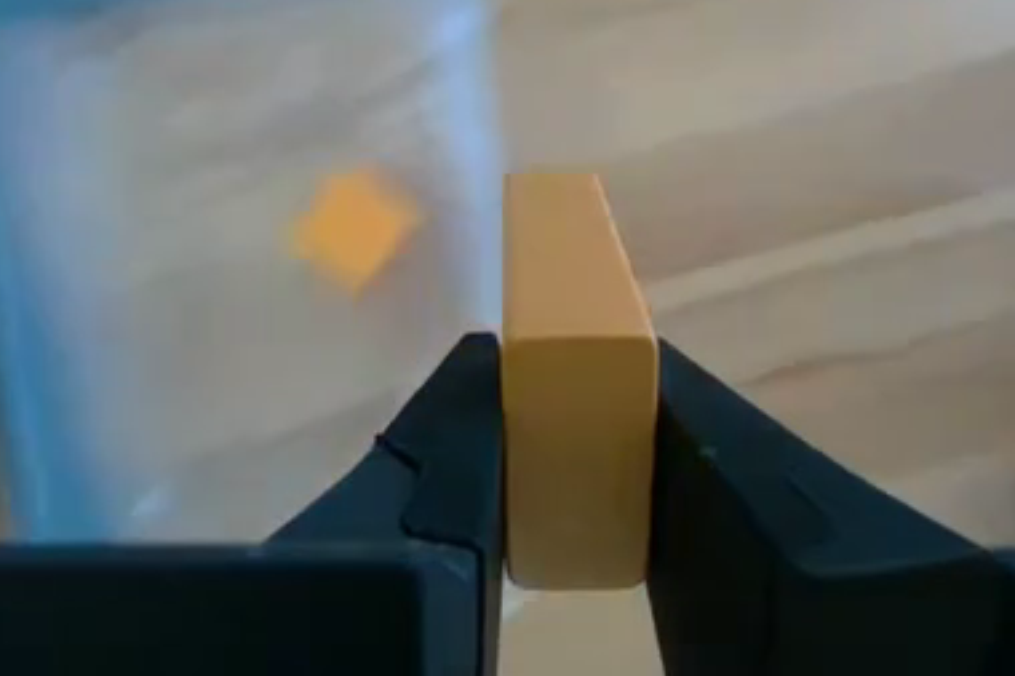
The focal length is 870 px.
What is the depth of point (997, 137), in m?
0.322
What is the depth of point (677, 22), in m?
0.317
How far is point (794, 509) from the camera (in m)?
0.065
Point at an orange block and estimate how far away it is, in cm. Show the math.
Pixel: (578, 348)
Endpoints: (503, 382), (658, 382)
Size in pixels = 658 - 503 = 155 px
Physical size: about 1.5 cm
Distance from the camera = focal length * physical size / size in pixels = 870 * 1.5 / 155 = 8.4 cm
